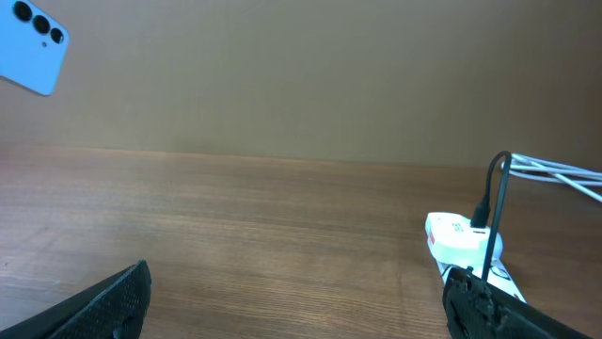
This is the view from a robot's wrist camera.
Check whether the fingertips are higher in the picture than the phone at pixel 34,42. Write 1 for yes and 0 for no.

0

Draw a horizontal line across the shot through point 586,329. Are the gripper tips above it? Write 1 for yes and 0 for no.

1

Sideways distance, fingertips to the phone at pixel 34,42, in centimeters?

21.2 centimetres to the left

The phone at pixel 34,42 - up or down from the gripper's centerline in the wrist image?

up

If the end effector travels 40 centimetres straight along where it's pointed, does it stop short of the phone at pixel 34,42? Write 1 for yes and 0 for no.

0

